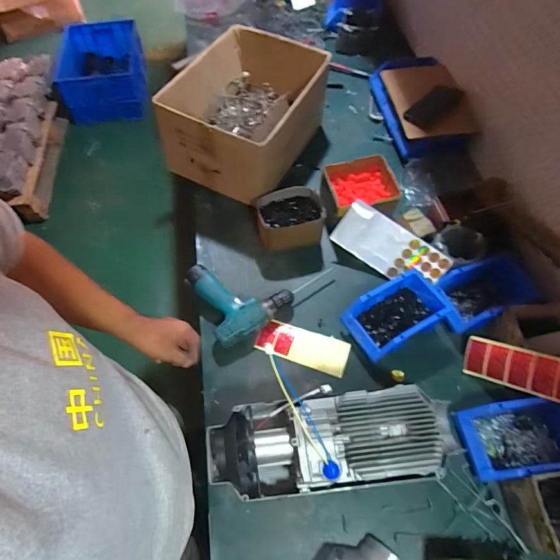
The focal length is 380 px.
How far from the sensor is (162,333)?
1.941 feet

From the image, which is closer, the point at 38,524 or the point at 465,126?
the point at 38,524

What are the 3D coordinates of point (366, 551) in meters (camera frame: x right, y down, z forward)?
(0.138, 0.438, 0.601)

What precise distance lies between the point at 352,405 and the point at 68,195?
183.7 centimetres

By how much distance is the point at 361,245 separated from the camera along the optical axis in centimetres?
87.7

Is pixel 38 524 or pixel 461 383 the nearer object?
pixel 38 524

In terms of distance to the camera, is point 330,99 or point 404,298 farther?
point 330,99

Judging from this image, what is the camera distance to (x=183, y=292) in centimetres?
172.4

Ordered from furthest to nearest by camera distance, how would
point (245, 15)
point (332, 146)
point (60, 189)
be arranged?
point (60, 189) > point (245, 15) > point (332, 146)

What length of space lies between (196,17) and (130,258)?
0.979m

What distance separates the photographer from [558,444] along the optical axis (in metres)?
0.702

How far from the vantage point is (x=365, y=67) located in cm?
126.7

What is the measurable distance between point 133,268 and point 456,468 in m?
1.464

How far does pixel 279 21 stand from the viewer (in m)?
1.367

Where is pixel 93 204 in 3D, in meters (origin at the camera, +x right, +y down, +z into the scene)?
(-0.900, -0.360, 1.795)

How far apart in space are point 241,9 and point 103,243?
1.101m

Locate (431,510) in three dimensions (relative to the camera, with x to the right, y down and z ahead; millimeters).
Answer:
(258, 398, 654)

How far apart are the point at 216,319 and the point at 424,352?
1.472 feet

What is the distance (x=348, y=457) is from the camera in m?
0.537

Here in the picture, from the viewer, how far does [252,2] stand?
1.406 metres

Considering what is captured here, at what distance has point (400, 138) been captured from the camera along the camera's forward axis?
1.028 meters

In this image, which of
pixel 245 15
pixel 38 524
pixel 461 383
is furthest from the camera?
pixel 245 15

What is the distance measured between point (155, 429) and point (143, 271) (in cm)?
146.4
